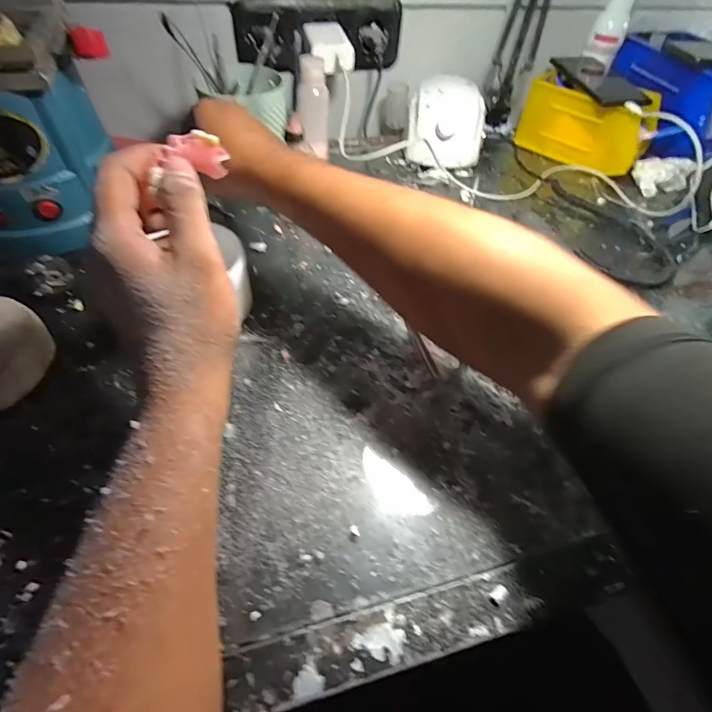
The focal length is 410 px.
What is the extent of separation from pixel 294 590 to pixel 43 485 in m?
0.184

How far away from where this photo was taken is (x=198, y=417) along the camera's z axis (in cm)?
20.7

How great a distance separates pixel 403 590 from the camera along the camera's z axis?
0.252 m

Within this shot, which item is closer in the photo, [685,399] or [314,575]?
[685,399]

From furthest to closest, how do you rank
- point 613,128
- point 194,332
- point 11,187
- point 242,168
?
point 613,128
point 11,187
point 242,168
point 194,332

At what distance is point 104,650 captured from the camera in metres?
0.165

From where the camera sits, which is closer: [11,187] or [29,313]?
[29,313]

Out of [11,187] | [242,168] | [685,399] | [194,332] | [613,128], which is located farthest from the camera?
[613,128]

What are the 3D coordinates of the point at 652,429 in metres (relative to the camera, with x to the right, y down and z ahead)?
(0.124, 0.031, 0.173)

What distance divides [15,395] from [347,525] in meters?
0.263

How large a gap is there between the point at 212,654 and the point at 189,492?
0.078 meters

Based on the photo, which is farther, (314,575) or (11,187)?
(11,187)

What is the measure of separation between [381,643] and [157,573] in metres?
0.134

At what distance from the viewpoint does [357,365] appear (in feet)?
1.165

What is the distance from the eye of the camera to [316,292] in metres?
0.412

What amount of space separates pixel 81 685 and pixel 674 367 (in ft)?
0.900

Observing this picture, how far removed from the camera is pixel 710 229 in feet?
1.680

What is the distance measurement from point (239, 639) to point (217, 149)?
0.287 m

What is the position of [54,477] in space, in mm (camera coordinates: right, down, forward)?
(-206, 83, 280)

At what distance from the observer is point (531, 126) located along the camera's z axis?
0.624m

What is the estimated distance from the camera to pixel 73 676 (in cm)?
15.9

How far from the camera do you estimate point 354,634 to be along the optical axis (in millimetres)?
237

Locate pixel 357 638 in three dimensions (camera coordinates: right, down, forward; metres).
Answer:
(0.000, 0.162, 0.235)
